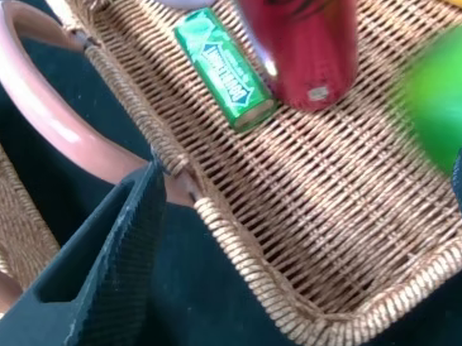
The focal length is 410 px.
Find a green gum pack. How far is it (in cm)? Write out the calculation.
Pixel: (220, 70)
Endpoints: (204, 80), (243, 55)
Size in the image = sqrt((243 - 204)^2 + (80 - 55)^2) = 46 px
Real size: about 2.6 cm
Distance from the camera = focal length * real size / size in the image = 410 * 2.6 / 46 = 23.2 cm
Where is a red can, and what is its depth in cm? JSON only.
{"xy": [296, 27], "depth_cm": 16.6}
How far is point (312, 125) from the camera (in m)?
0.239
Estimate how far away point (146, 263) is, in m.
0.110
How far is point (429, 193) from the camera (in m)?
0.219
